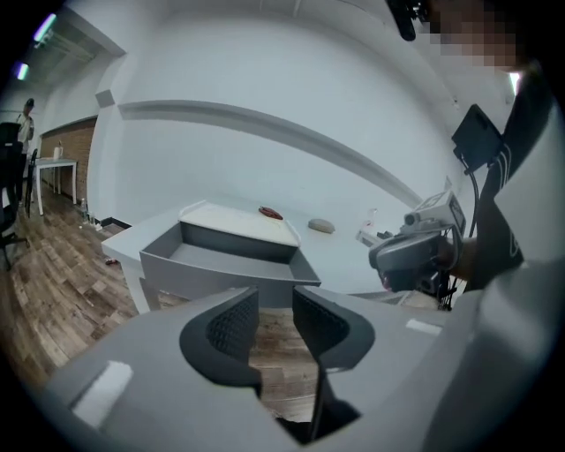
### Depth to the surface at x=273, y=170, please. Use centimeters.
113.8 centimeters or so.

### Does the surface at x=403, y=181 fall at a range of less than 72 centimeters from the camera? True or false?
false

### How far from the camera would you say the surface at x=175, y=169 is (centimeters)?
Looks like 99.9 centimeters.

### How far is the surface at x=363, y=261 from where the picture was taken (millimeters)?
Looks like 472 millimeters.

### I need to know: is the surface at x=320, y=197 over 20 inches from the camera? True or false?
true

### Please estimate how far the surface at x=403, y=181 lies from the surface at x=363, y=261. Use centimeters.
That's roughly 144.1 centimeters.

